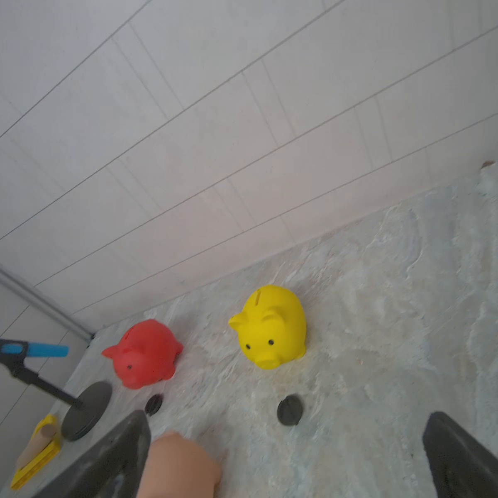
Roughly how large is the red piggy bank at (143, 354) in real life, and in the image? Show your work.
Physical size ≈ 10.8 cm
Opposite edges: (126, 332), (164, 379)
Size in the image = √((164 - 126)² + (379 - 332)²) = 60 px
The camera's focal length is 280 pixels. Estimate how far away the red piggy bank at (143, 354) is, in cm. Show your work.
Depth = focal length × physical size / size in the image = 280 × 10.8 / 60 = 50.4 cm
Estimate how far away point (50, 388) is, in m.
0.55
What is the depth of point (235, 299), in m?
0.61
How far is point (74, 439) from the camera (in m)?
0.55
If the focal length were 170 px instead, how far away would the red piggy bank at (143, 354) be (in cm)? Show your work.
Depth = focal length × physical size / size in the image = 170 × 10.8 / 60 = 30.6 cm
